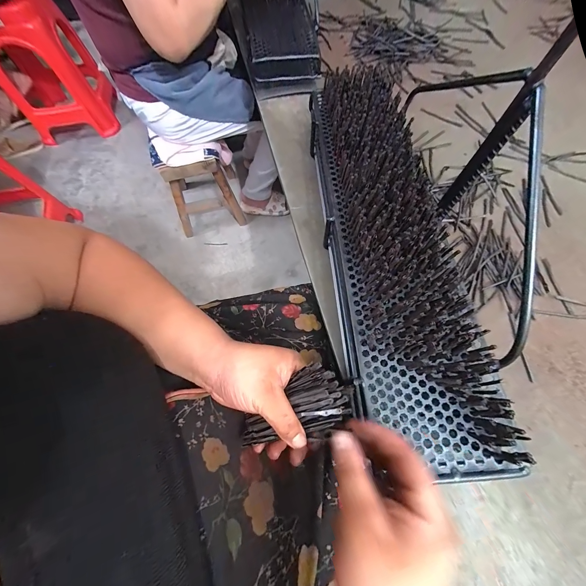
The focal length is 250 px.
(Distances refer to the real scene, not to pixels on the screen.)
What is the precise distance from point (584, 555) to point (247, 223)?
3.668 ft

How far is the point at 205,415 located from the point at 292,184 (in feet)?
1.39

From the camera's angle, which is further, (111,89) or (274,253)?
(111,89)

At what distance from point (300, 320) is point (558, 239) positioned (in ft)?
1.54

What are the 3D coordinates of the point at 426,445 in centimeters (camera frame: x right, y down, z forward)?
(13.0, 14.8, 24.6)

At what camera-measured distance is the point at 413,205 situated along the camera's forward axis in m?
0.32

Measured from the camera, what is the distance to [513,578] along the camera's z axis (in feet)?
0.85

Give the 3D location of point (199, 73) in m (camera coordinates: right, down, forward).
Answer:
(-0.230, -0.537, 0.620)

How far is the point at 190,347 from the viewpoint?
0.788 feet

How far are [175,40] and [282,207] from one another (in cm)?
58.2

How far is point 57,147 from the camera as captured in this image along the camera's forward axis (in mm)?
1084

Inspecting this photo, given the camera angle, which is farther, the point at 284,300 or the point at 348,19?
the point at 348,19

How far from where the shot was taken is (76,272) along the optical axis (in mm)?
243

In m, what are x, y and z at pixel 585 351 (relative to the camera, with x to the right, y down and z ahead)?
(0.405, 0.081, 0.350)

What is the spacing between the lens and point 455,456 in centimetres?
24.0

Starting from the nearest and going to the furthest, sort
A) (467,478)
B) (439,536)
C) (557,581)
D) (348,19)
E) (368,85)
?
(439,536), (467,478), (557,581), (368,85), (348,19)

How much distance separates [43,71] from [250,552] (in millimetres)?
1722

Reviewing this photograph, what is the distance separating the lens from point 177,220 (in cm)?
106.1

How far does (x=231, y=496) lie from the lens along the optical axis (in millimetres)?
229

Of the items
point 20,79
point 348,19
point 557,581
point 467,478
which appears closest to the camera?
point 467,478

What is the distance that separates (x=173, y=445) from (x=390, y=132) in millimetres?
476

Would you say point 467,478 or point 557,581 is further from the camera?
point 557,581

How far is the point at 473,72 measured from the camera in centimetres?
66.1
